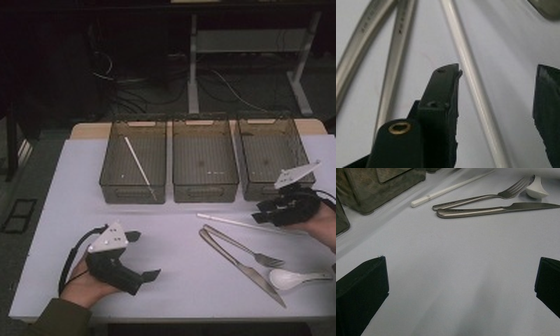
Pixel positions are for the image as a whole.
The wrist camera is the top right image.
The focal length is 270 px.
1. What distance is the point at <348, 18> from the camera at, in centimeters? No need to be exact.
20
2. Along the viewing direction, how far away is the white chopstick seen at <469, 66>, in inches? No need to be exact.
6
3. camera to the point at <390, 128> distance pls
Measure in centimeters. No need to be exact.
7
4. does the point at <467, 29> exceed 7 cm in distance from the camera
Yes
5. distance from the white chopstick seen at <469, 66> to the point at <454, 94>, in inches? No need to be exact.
3
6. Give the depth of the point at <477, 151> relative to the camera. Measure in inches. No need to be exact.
6
